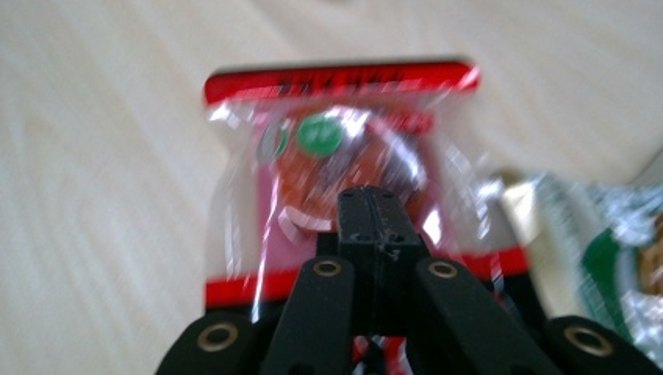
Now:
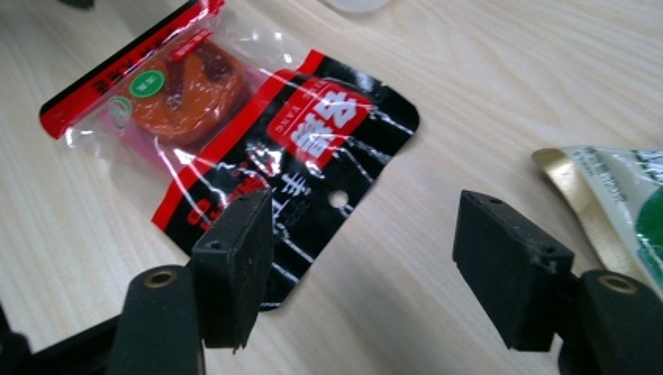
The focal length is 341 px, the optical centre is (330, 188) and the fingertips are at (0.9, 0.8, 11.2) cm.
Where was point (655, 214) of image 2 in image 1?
[598, 256]
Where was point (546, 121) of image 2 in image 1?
[512, 135]
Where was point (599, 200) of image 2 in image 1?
[550, 231]
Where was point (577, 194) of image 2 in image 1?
[531, 222]
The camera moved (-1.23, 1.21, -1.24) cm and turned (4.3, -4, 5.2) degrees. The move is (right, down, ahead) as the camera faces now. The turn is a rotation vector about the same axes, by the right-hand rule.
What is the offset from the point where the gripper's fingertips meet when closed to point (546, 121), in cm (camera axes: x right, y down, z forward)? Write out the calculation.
In image 1: (512, 135)
Lens distortion: small
With the camera's turn undone = (512, 135) rotated by (-4.3, 4, -5.2) degrees = (537, 142)
Shift in y = 142 - 121 = 21 px
Pixels from centre = 142 - 188 = -46 px
Depth = (focal length × move down - pixels from centre × move ahead) / shift = (341 × 1.21 - (-46) × (-1.24)) / 21 = (412.61 - 57.04) / 21 = 355.57 / 21 = 16.9 cm
Right of the camera = (x - centre x) × depth / focal length = (546 - 330) × 16.9 / 341 = 10.7 cm
Down from the camera = (y - centre y) × depth / focal length = (121 - 188) × 16.9 / 341 = -3.3 cm
Offset = (right, down, depth) - fingertips = (10.7, -3.3, 16.9) - (0.9, 0.8, 11.2) = (9.8, -4.1, 5.7) cm
Between the fingers? no
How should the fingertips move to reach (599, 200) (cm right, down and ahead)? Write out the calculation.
In image 1: (550, 231)
Lens distortion: small
With the camera's turn undone = (550, 231) rotated by (-4.3, 4, -5.2) degrees = (592, 238)
Shift in y = 238 - 200 = 38 px
Pixels from centre = 238 - 188 = 50 px
Depth = (focal length × move down - pixels from centre × move ahead) / shift = (341 × 1.21 - 50 × (-1.24)) / 38 = (412.61 - (-62)) / 38 = 474.61 / 38 = 12.5 cm
Right of the camera ≈ 10.0 cm
Down from the camera ≈ 0.5 cm
Offset = (right, down, depth) - fingertips = (10.0, 0.5, 12.5) - (0.9, 0.8, 11.2) = (9.1, -0.3, 1.3) cm
Between the fingers? no
